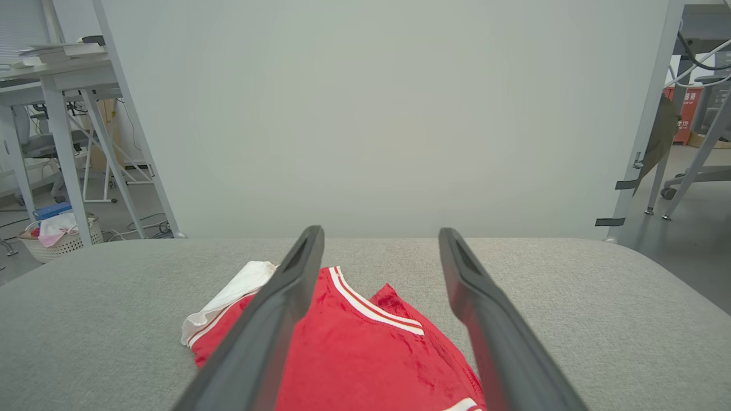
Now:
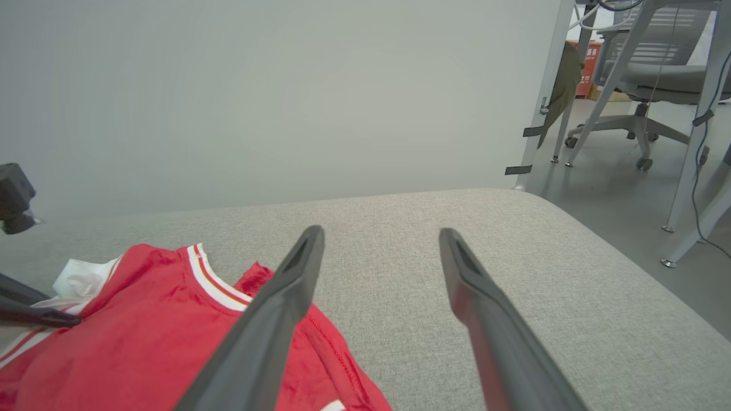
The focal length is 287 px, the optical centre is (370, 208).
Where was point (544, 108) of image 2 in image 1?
[638, 162]
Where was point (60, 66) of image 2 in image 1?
[222, 119]
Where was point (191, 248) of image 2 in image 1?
[332, 268]
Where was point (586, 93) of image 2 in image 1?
[685, 140]
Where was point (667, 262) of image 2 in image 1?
out of view
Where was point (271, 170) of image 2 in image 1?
[368, 207]
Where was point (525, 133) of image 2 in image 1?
[618, 186]
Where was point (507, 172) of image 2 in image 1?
[597, 223]
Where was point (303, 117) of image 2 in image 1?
[400, 164]
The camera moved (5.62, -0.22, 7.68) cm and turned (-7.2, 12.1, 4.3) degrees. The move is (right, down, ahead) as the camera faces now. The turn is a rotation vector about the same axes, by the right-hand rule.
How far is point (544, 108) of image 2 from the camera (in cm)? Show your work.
Match in image 1: (638, 162)
Lens distortion: too large to triangulate
Depth ≈ 61.2 cm
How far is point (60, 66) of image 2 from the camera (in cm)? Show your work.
Match in image 1: (222, 119)
Lens distortion: too large to triangulate
Depth ≈ 49.3 cm
